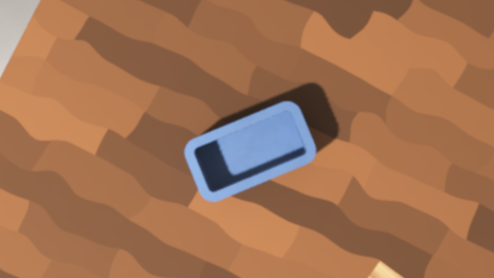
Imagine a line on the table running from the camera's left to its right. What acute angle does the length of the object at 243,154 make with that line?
Approximately 22°.
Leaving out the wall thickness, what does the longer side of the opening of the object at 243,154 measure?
Approximately 4 inches.
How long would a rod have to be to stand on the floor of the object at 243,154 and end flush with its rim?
Approximately 1 inch.
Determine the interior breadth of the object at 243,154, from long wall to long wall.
Approximately 2 inches.
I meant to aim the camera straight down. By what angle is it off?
Approximately 1°.
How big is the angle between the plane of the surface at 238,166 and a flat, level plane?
Approximately 0°.
